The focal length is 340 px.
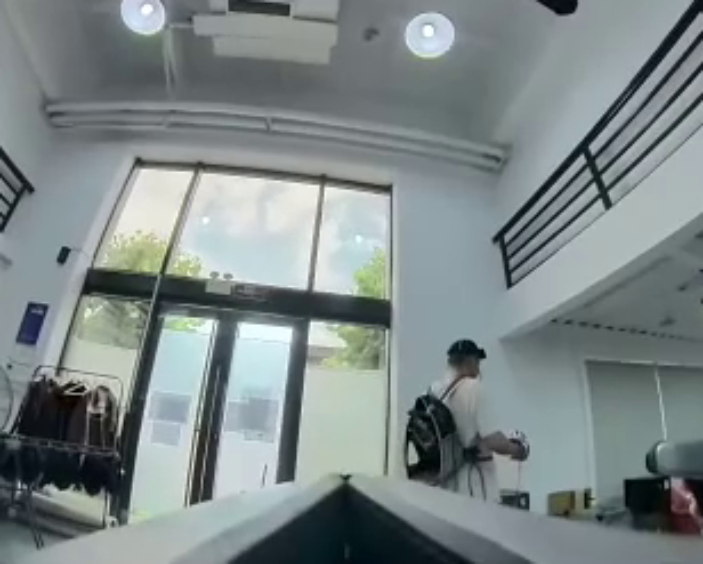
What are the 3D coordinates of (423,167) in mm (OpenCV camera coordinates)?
(986, -1572, 4569)

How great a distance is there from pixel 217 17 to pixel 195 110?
3.726 ft

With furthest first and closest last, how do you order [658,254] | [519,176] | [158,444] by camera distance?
[519,176]
[158,444]
[658,254]

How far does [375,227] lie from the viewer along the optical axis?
14.029 ft

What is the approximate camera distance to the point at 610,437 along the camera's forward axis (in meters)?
3.321

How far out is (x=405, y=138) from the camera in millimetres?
4162

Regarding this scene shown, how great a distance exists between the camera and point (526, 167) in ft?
12.417

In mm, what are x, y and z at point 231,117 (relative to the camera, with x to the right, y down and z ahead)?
(-1470, -2061, 3930)

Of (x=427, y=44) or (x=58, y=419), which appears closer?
(x=58, y=419)

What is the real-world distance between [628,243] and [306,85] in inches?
170.58

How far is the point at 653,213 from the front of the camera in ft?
6.241

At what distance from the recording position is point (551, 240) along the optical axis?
317.4 centimetres

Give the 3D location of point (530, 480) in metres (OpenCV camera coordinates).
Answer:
(1.866, 2.024, 2.991)

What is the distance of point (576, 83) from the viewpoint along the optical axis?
2937 mm

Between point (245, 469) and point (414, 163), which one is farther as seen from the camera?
point (414, 163)

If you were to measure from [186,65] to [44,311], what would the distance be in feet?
12.112

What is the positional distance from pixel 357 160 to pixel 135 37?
3.593 m

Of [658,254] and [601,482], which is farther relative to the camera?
[601,482]

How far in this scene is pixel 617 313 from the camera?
3430 mm

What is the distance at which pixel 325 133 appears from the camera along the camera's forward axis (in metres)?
4.095

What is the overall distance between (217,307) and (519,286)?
316.0 centimetres

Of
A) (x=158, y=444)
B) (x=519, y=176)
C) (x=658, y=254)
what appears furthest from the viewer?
(x=519, y=176)

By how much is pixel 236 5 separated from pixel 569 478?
5831mm
